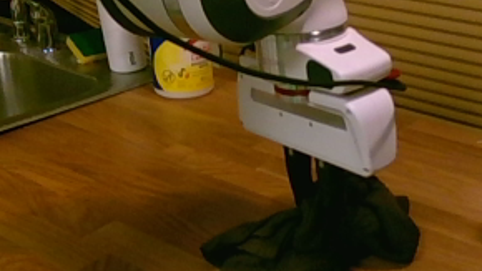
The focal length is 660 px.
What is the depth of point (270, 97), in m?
0.658
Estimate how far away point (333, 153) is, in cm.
61.1
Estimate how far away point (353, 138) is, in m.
0.581
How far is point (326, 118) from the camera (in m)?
0.603
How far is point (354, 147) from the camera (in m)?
0.583
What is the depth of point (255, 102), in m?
0.677
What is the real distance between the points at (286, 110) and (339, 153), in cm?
7.8
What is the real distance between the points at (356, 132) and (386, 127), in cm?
2.9
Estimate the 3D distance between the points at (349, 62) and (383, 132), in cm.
6.8
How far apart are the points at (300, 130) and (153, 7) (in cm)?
18.3
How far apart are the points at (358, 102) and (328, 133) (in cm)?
5.8
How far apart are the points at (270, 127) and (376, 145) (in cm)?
14.3
